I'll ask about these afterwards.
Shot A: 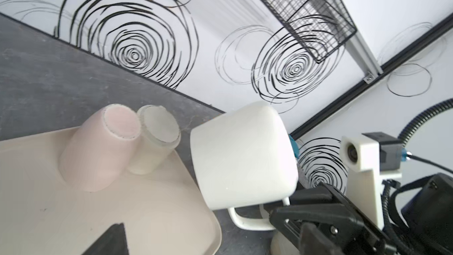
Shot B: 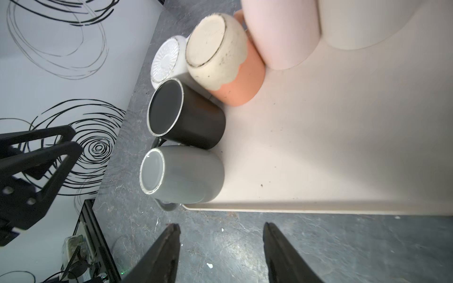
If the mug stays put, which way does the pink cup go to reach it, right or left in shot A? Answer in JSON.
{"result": "right"}

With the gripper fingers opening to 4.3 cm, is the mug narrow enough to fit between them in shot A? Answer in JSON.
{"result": false}

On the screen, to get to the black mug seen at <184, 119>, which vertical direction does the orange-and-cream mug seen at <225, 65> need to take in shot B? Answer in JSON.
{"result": "down"}

